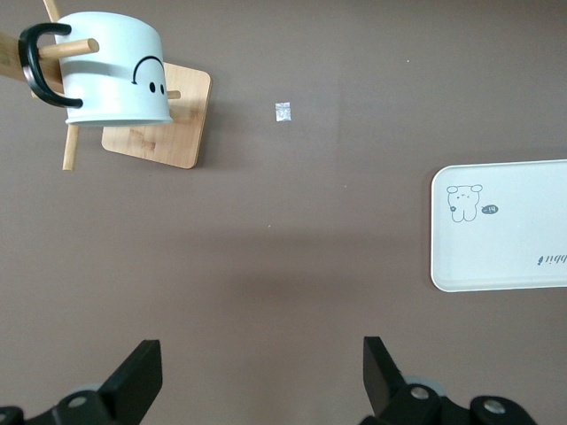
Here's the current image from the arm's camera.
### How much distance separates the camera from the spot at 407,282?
Close to 0.606 metres.

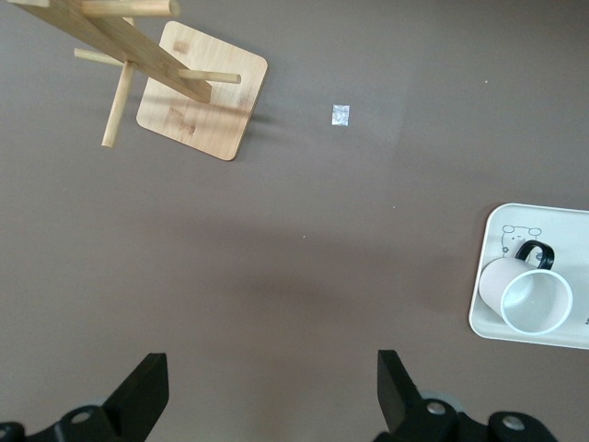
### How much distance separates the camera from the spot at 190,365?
Close to 0.612 metres.

